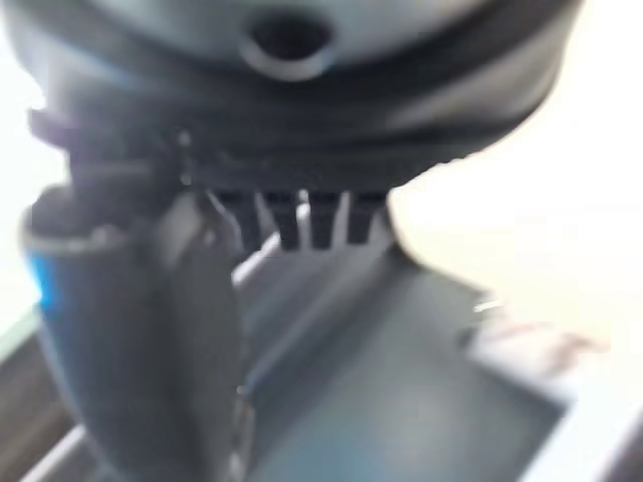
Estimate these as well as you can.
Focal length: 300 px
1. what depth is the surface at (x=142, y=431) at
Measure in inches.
About 2.6 in
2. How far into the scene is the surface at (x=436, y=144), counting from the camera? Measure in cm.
About 5.6 cm
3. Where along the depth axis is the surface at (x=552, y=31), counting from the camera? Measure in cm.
About 4.4 cm
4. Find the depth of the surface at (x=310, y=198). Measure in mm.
About 86 mm
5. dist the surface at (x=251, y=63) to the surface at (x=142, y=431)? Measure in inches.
About 2.9 in
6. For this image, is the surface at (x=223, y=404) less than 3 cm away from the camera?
Nope
